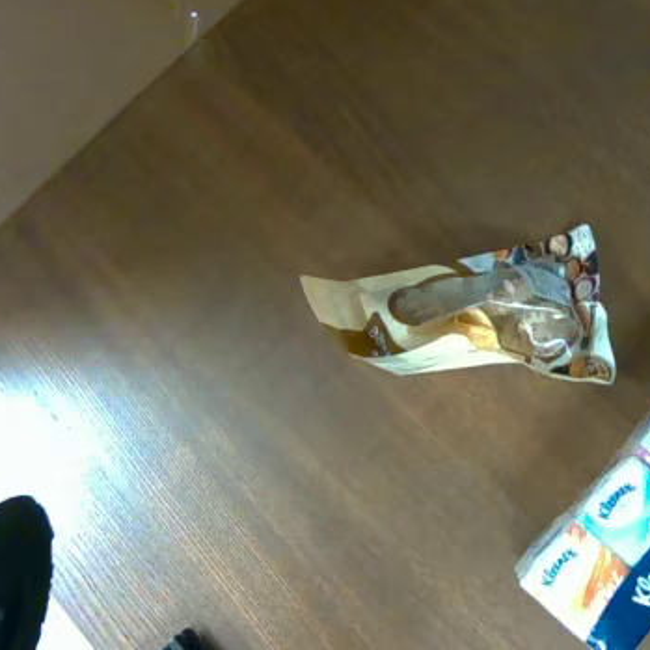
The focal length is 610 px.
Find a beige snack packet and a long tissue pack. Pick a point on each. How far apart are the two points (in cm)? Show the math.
Beige snack packet: pixel (501, 308), depth ≈ 40.7 cm
Long tissue pack: pixel (604, 568), depth ≈ 35.9 cm
Gap across the image ≈ 16.5 cm
Depth gap = 40.7 - 35.9 = 4.8 cm
Straight-line distance = sqrt(gap across the image^2 + depth gap^2) = sqrt(16.5^2 + 4.8^2) = 17.2 cm
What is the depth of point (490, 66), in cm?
50.2
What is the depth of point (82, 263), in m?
0.499
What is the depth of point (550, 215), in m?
0.470
